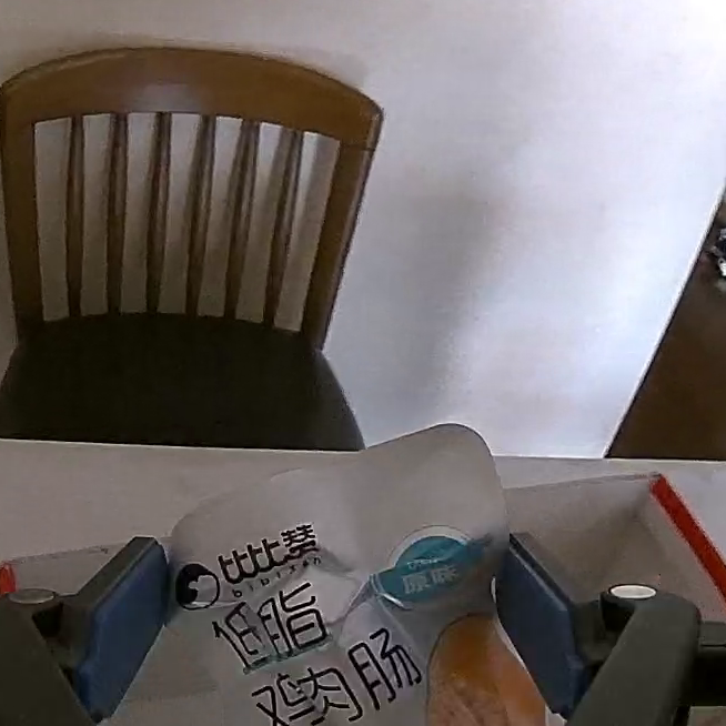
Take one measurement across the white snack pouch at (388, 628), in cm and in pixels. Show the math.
Real size ≈ 5.0 cm
Edge pixels: (205, 664), (492, 609)
Size in pixels = √((492 - 205)² + (664 - 609)²) = 292 px
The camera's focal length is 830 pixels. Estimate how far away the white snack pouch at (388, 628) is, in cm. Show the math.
Distance from the camera = focal length × real size / size in pixels = 830 × 5.0 / 292 = 14.2 cm
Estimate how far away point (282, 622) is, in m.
0.13
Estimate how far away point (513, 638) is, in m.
0.12
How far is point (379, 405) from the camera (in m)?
1.34
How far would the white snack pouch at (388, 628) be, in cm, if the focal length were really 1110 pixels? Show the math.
Distance from the camera = focal length × real size / size in pixels = 1110 × 5.0 / 292 = 19.0 cm
